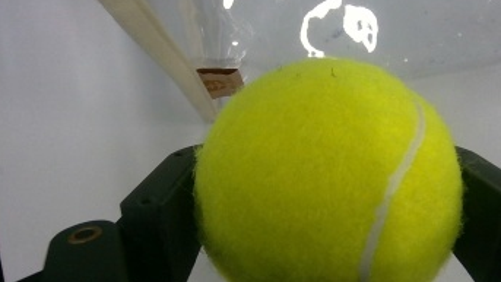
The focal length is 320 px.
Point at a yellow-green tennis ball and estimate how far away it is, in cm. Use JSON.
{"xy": [329, 181], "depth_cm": 6.2}
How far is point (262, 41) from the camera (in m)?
0.193
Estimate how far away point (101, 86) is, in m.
0.195
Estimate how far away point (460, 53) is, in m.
0.188
